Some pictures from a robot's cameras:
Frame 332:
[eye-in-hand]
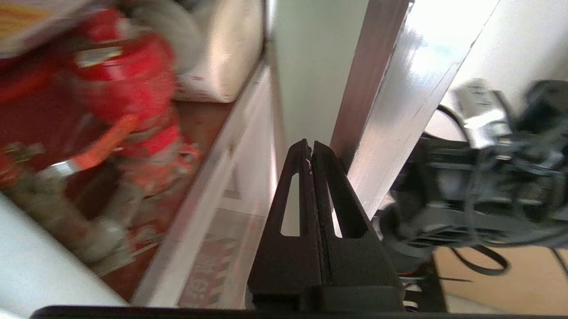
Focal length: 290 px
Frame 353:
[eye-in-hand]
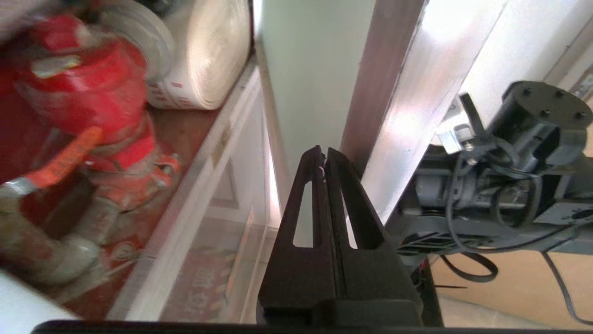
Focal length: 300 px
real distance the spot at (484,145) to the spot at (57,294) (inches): 14.7
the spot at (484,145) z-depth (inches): 10.6
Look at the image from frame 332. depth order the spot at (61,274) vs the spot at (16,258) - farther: spot at (61,274)
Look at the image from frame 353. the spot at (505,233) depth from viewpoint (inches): 13.1
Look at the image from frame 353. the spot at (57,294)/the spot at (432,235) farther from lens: spot at (432,235)
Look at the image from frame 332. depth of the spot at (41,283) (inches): 6.8
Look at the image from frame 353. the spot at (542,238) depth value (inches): 13.1
